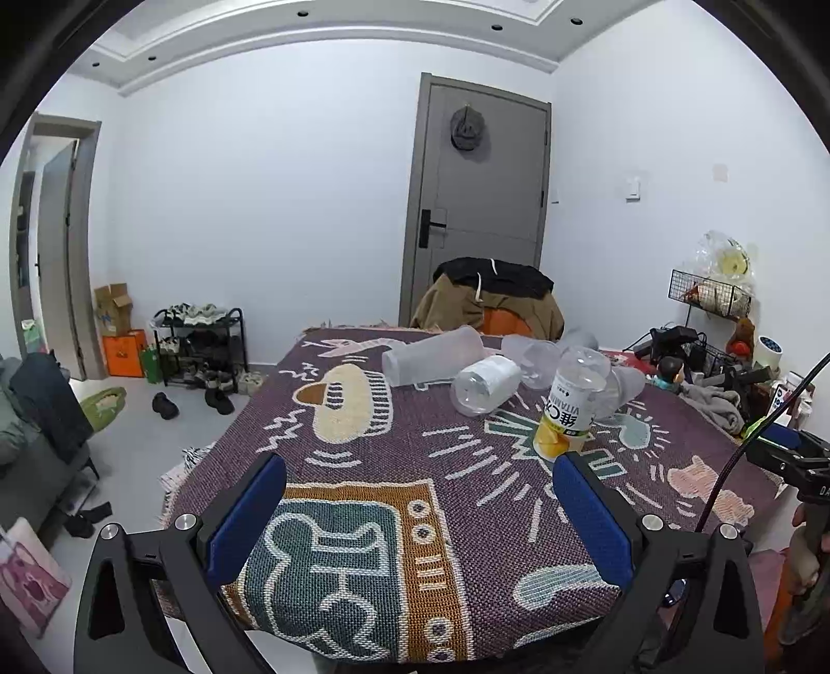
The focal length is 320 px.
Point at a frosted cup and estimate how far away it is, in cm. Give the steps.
Location: (439, 356)
Endpoints: (384, 375), (482, 344)
Size in the image = sqrt((482 - 384)^2 + (375 - 344)^2) = 103 px
True size ≈ 16.6 cm
Depth = focal length * true size / size in the image = 320 * 16.6 / 103 = 51.6 cm
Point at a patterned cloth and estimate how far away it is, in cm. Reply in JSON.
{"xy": [419, 534], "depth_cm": 24.3}
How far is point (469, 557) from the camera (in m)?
0.221
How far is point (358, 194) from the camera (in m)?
1.689
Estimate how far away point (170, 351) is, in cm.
163.5
